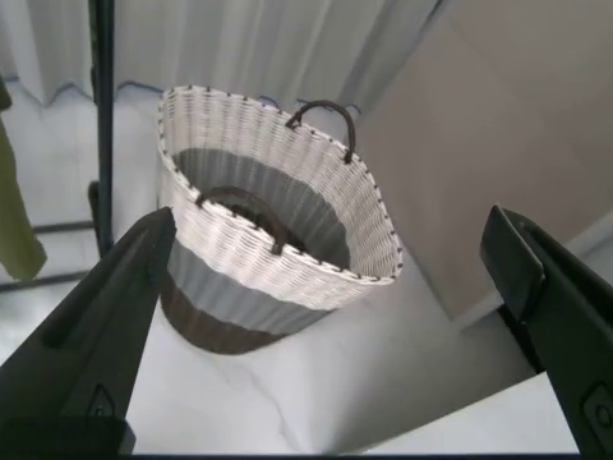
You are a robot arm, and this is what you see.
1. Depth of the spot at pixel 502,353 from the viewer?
Depth: 1.25 m.
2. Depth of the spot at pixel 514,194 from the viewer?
Depth: 1.09 m.
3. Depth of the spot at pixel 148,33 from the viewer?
Depth: 1.25 m.
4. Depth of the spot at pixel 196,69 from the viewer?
Depth: 1.40 m.
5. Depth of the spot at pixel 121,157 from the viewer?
Depth: 1.21 m.
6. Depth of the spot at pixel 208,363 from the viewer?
Depth: 0.92 m.
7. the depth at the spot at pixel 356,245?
Somewhere near 0.90 m.
